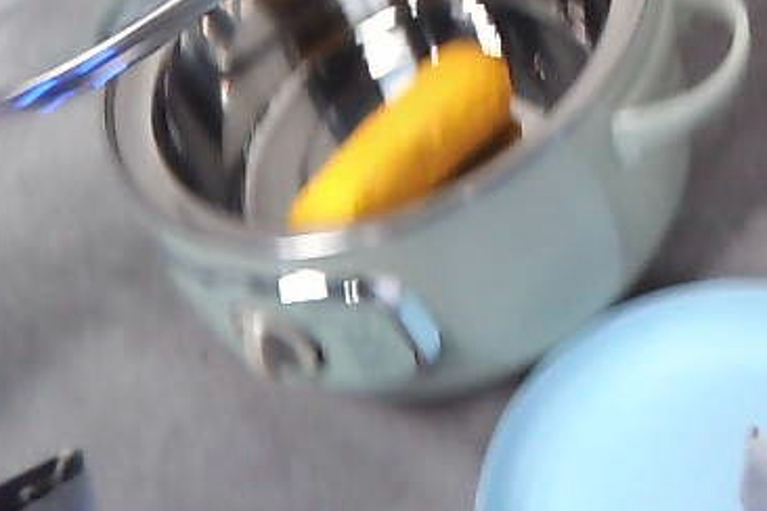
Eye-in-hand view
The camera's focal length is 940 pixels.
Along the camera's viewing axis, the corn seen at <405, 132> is forty-two centimetres out.
